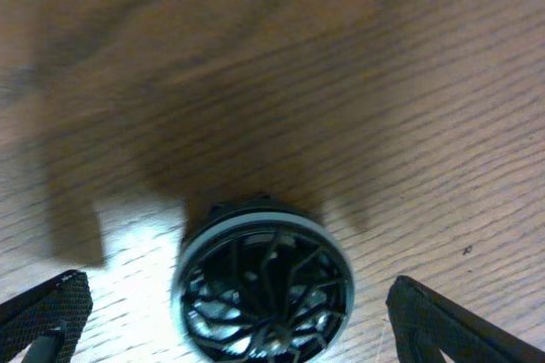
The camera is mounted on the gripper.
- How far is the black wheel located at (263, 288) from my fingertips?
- 1.3 centimetres
